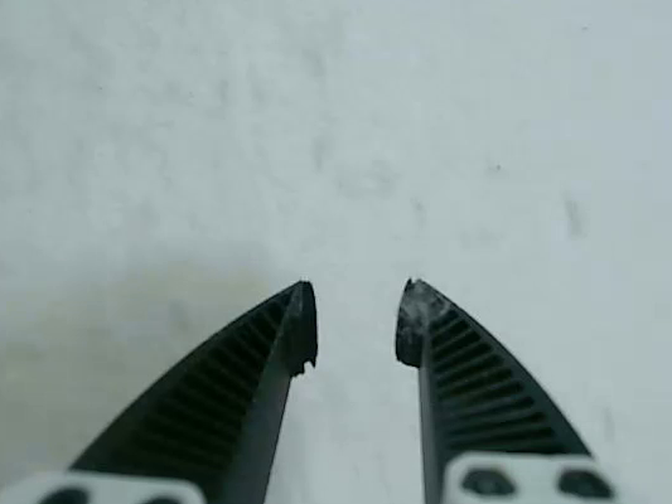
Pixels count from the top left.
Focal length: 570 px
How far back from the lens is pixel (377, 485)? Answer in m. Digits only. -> 0.17
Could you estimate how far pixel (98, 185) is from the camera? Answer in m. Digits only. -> 0.16
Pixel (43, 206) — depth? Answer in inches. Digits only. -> 6
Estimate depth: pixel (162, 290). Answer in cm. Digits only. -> 17
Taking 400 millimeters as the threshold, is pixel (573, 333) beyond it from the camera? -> No
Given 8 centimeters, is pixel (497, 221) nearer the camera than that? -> No
